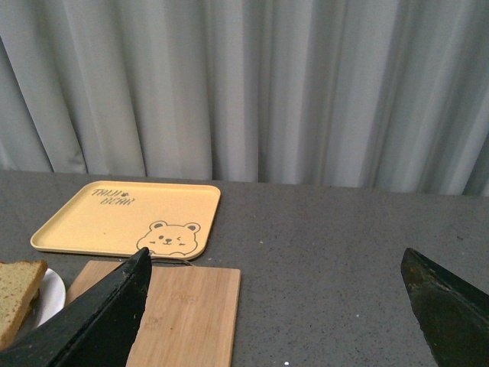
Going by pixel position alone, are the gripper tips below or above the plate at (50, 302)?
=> Above.
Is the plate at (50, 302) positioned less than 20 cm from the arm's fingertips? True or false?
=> False.
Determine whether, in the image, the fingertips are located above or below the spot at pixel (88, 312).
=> Above.
